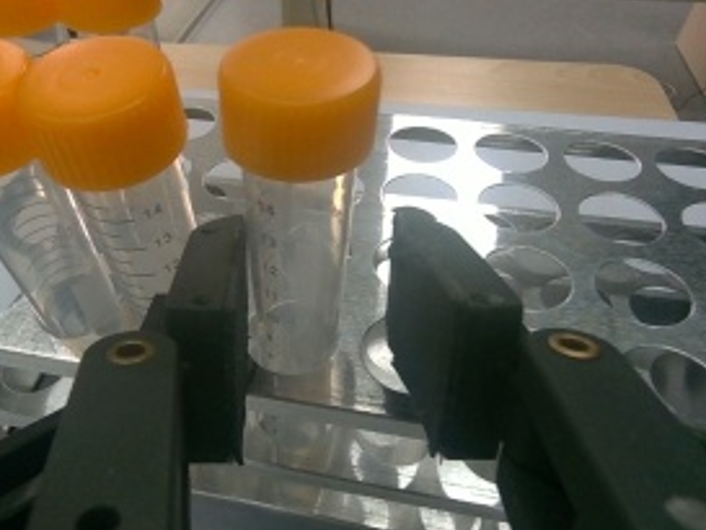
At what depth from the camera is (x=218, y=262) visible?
0.262 feet

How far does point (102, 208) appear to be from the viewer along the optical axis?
76 millimetres

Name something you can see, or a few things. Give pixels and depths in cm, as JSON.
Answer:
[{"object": "metal rack", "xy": [637, 257], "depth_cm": 13.4}]

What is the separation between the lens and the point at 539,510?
0.233 feet

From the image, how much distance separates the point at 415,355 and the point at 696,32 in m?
2.145

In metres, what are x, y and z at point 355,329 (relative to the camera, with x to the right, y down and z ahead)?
(0.000, 0.012, 0.107)

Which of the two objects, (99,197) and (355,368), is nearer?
(99,197)

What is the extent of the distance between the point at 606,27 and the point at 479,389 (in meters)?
2.285

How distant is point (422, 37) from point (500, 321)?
80.10 inches

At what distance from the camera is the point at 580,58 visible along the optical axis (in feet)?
6.144

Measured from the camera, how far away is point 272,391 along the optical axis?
102mm

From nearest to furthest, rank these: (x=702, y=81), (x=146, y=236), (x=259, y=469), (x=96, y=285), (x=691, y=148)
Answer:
(x=146, y=236) < (x=96, y=285) < (x=259, y=469) < (x=691, y=148) < (x=702, y=81)

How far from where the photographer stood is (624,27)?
2039mm

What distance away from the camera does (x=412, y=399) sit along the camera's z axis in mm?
93

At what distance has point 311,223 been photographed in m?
0.076

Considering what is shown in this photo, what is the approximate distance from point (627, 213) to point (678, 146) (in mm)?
36

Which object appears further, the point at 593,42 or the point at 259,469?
the point at 593,42

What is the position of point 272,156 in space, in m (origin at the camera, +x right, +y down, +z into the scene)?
(-0.010, -0.013, 0.066)
